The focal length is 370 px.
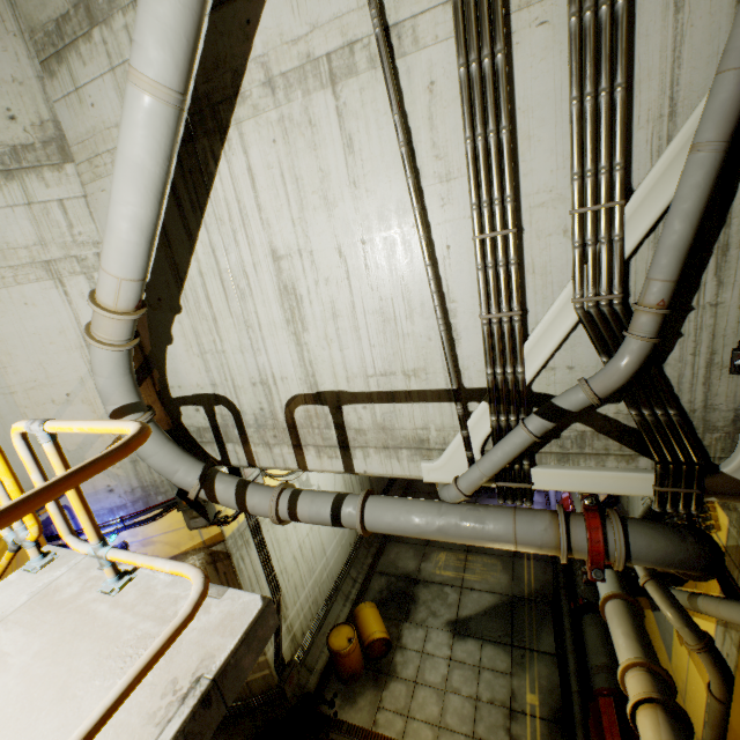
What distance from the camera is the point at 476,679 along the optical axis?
9.19m

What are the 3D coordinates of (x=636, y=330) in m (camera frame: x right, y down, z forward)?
(2.48, -0.37, 3.44)

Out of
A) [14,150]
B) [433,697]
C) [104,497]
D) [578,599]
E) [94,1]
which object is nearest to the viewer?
[94,1]

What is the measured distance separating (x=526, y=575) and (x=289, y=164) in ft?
42.5

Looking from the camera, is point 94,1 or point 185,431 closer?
point 94,1

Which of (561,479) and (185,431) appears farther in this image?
(185,431)

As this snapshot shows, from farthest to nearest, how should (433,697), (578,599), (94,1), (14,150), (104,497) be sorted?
(578,599), (433,697), (104,497), (14,150), (94,1)

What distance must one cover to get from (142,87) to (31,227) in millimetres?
3836

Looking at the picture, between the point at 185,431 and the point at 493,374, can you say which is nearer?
the point at 493,374

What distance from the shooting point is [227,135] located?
459cm

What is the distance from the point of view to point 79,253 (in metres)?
5.87

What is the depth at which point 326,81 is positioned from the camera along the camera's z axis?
3988 millimetres

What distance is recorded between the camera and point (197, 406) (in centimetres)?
644

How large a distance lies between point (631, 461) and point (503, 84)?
162 inches

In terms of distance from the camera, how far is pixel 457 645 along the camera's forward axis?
1003 cm

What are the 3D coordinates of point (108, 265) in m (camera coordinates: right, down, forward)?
(-3.04, -1.22, 4.30)

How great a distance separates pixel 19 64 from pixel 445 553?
15355 mm

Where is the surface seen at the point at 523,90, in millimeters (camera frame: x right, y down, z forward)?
(1419, -2587, 3428)

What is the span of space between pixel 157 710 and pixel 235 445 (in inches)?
188

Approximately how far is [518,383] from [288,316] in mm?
3116

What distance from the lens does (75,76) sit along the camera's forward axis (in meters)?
5.08

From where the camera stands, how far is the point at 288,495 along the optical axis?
18.9ft

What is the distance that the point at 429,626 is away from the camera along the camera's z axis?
1069cm
